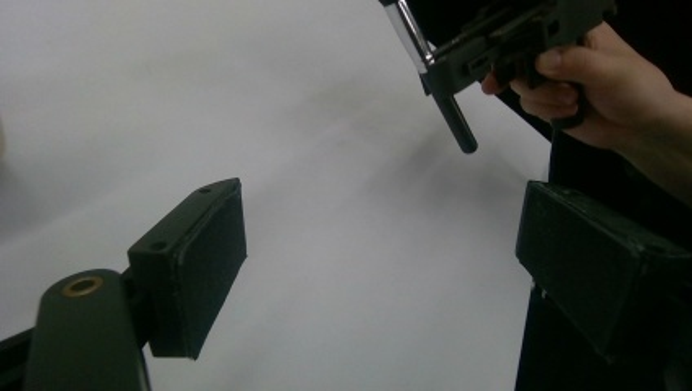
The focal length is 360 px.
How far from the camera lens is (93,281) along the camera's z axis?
0.065 m

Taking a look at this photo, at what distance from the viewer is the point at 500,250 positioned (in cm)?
31.6

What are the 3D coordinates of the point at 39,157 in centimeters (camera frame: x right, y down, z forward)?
(-15.8, -2.0, 18.1)

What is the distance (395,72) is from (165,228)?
0.390m

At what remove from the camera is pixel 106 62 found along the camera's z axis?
0.236 meters

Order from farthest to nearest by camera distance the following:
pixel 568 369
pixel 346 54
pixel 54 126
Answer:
pixel 346 54 → pixel 568 369 → pixel 54 126

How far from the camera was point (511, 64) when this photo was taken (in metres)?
0.251

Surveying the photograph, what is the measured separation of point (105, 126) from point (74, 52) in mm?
65

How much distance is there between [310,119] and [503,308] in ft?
0.710

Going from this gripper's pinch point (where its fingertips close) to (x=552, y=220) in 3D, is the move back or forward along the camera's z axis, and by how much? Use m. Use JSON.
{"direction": "back", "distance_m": 0.025}

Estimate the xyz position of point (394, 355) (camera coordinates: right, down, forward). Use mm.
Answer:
(28, 95, 208)

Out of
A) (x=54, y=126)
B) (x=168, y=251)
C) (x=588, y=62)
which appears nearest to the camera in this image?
(x=168, y=251)

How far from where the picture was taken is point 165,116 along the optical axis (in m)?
0.232

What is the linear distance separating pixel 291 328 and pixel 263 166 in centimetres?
11.1

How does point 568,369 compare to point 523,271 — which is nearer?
point 568,369

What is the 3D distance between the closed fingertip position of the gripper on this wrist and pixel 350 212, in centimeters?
14.5

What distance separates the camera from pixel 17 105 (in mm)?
191

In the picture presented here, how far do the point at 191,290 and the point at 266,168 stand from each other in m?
0.180

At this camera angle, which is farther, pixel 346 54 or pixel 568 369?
pixel 346 54

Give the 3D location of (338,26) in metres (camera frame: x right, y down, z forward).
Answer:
(-0.009, -0.200, 0.418)

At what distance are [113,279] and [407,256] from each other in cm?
21.5

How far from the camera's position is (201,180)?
21.7 cm

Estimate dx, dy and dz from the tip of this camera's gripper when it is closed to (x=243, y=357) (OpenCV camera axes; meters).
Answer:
(-0.059, 0.071, 0.057)

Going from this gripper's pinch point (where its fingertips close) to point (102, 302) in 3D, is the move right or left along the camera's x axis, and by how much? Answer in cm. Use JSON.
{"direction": "left", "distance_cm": 5.1}

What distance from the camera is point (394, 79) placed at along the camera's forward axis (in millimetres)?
408

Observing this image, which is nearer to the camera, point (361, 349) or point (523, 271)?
point (361, 349)

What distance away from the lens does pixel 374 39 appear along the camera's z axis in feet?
1.454
